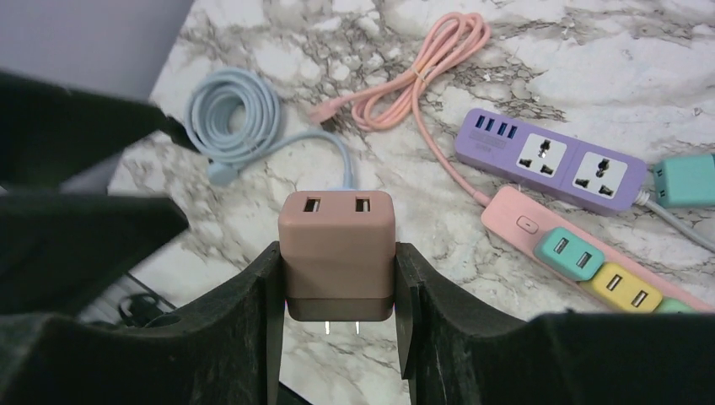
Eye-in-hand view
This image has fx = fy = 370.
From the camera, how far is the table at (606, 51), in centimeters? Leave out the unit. 35.4
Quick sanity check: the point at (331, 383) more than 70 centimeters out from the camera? no
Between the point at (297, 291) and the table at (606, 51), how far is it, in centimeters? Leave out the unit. 39.0
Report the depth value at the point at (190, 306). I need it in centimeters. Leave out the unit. 8.5
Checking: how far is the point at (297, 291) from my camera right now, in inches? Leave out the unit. 5.1
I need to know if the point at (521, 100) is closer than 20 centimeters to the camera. no
